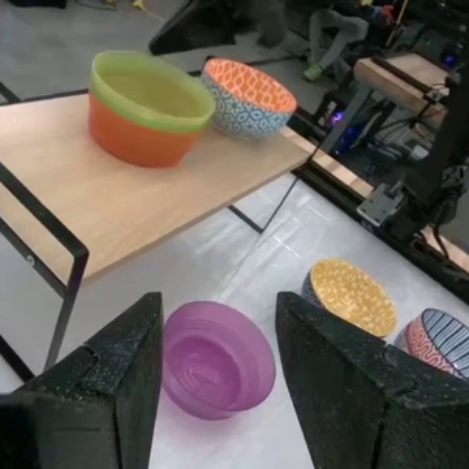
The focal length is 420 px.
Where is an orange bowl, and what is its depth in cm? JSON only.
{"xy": [141, 133], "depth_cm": 36.7}
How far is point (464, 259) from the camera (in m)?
0.788
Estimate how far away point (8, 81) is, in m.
2.244
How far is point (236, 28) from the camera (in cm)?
39.2
